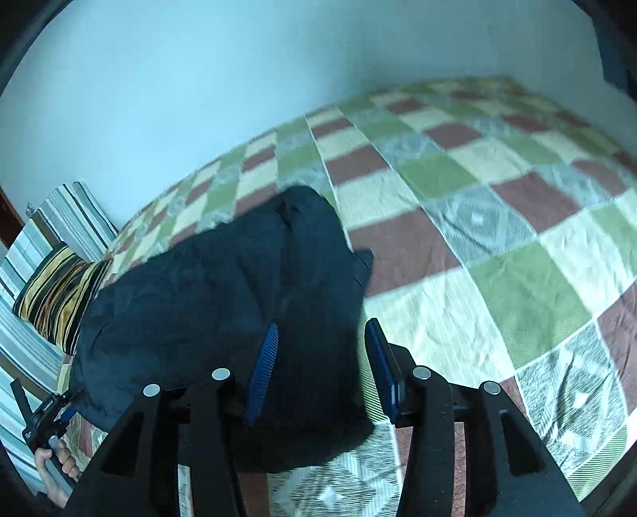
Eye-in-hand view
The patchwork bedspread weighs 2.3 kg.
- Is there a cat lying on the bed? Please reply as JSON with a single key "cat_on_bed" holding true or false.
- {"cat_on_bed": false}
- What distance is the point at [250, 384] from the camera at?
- 2.8 in
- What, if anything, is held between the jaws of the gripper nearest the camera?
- Nothing, its jaws are open
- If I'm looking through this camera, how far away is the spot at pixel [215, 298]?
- 10.2 in
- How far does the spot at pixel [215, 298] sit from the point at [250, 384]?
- 8.3 in
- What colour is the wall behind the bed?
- Pale blue
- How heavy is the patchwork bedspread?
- The patchwork bedspread weighs 2.3 kg.
